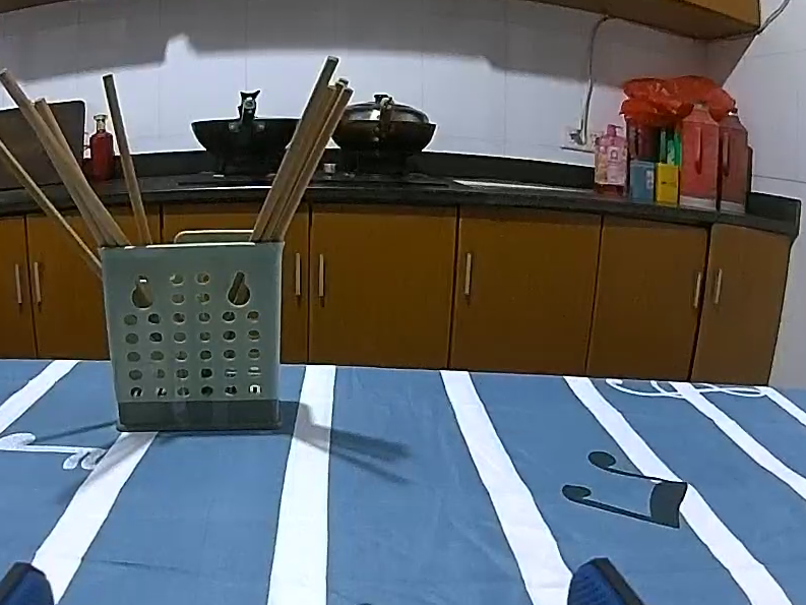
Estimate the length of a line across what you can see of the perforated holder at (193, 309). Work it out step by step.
Physical span ≈ 12.5 cm
Edge pixels: (108, 329), (279, 329)
Span in pixels = 279 - 108 = 171 px
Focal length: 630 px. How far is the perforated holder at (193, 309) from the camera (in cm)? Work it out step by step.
Distance from the camera = focal length * physical span / span in pixels = 630 * 12.5 / 171 = 46.1 cm
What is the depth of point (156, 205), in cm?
149.7
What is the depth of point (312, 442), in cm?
45.4
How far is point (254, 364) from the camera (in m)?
0.458
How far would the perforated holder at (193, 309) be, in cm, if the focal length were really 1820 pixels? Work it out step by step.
Distance from the camera = focal length * physical span / span in pixels = 1820 * 12.5 / 171 = 133.0 cm
